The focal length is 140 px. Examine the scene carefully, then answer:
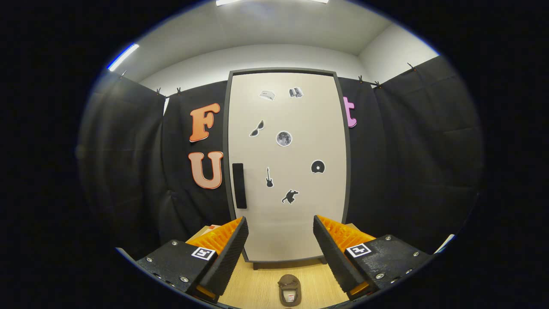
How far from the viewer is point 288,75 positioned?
1.196ft

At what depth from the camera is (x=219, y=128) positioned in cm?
84.7

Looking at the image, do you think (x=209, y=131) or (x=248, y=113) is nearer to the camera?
(x=248, y=113)

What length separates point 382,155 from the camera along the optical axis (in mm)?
848

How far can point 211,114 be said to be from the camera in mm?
840

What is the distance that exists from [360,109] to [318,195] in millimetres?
853

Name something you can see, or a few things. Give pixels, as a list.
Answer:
- shoe (289, 290)
- floor (257, 286)

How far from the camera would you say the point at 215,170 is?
848 millimetres

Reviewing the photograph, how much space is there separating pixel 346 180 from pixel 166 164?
3.570 feet

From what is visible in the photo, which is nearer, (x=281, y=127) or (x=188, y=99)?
(x=281, y=127)

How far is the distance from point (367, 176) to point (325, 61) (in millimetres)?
1192

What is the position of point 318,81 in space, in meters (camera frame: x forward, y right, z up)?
(0.373, 0.129, 0.291)

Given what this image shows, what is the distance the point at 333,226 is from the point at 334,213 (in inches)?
12.87

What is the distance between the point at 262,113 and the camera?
0.364 metres

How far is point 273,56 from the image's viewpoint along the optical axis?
3.082 ft

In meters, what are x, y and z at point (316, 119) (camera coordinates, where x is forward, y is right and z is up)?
(0.376, 0.110, 0.135)

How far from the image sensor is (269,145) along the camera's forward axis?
0.368m

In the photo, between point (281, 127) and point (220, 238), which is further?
point (281, 127)
